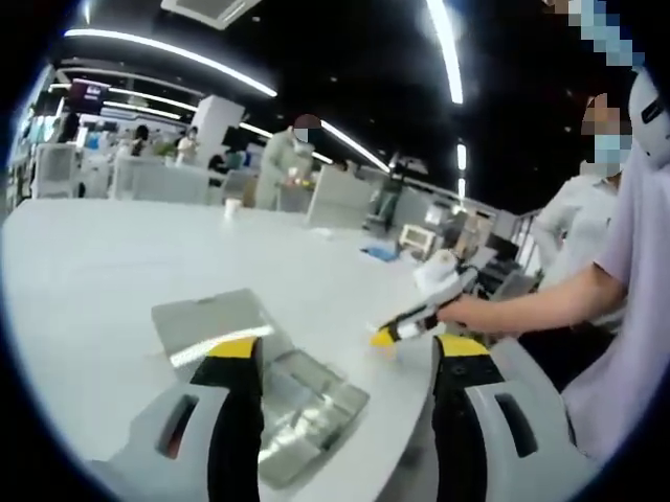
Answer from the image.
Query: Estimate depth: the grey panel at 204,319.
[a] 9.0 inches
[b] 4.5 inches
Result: [a]
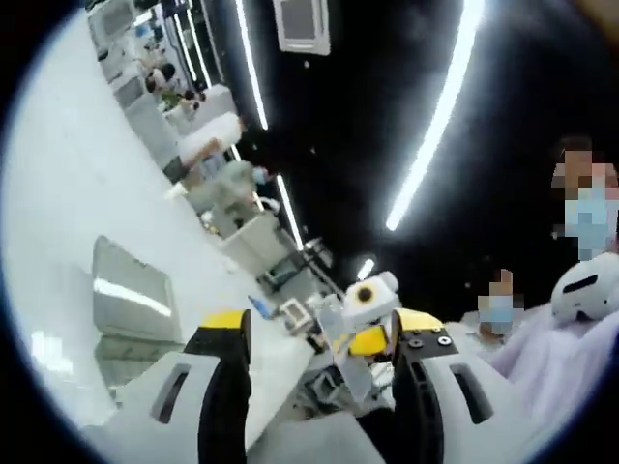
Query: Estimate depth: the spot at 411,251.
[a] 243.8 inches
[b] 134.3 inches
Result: [b]
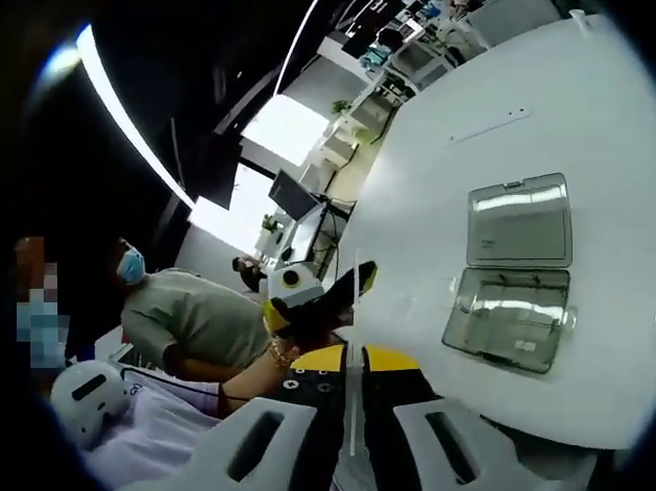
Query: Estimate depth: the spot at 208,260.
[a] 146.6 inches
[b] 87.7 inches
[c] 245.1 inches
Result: [a]
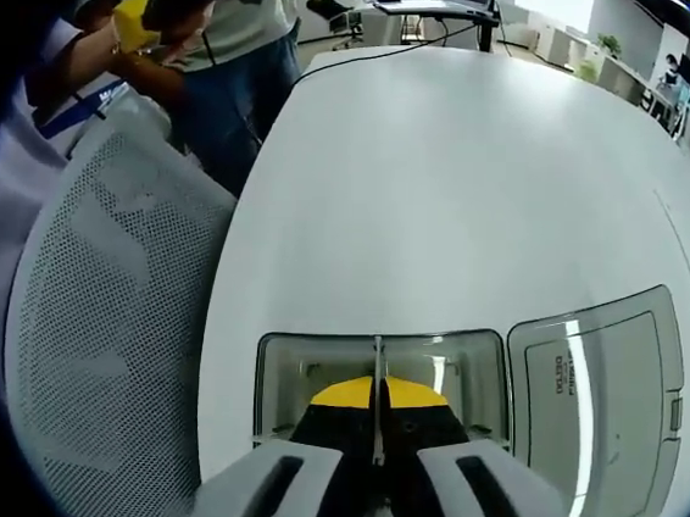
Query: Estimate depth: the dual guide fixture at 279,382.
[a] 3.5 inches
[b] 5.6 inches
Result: [b]
